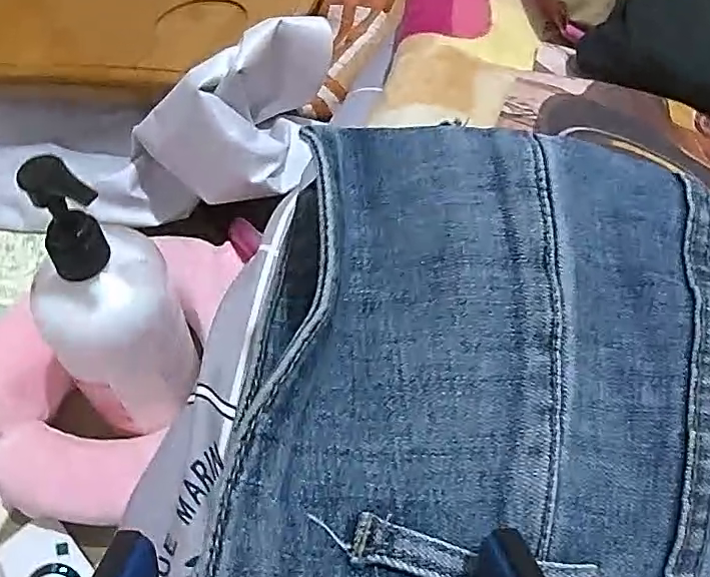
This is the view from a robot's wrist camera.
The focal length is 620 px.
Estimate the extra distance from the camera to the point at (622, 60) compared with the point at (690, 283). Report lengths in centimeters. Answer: Roughly 17 cm farther from the camera.
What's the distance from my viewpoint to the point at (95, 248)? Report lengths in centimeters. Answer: Looks like 25 cm.
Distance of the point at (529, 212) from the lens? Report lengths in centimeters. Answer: About 15 cm from the camera.
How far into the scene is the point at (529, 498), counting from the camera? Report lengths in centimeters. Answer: Roughly 12 cm from the viewpoint.
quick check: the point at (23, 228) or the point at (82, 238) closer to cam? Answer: The point at (82, 238) is closer.
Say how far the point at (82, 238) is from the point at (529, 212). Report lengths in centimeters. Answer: approx 18 cm
